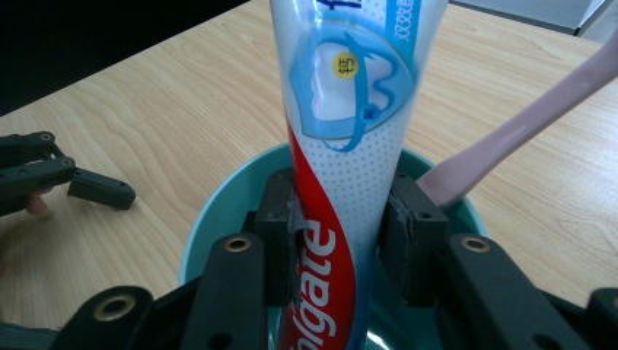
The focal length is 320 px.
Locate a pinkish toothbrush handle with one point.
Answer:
(525, 124)

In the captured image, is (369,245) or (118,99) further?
(118,99)

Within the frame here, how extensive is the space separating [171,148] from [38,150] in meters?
0.090

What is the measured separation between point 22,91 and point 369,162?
23.79 inches

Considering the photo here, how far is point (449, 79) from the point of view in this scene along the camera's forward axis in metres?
0.289

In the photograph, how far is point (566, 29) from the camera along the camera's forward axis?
1223mm

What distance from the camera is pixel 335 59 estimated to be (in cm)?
6.5

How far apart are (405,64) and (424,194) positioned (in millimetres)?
34

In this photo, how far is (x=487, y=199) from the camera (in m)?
0.206

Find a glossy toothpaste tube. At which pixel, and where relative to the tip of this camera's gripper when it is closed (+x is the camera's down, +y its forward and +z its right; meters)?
(343, 146), offset (-0.013, -0.042, -0.001)

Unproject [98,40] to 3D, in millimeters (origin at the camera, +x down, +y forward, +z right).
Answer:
(-212, 496, -331)

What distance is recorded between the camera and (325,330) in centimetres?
8.4

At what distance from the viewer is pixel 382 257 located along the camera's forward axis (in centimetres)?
8.7

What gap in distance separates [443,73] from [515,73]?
0.199 ft

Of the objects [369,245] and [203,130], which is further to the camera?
[203,130]

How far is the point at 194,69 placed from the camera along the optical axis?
1.155ft

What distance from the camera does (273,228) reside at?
7.1cm

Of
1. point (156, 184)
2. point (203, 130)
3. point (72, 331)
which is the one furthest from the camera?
point (203, 130)

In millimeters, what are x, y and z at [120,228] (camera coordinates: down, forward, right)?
(39, 228, -136)
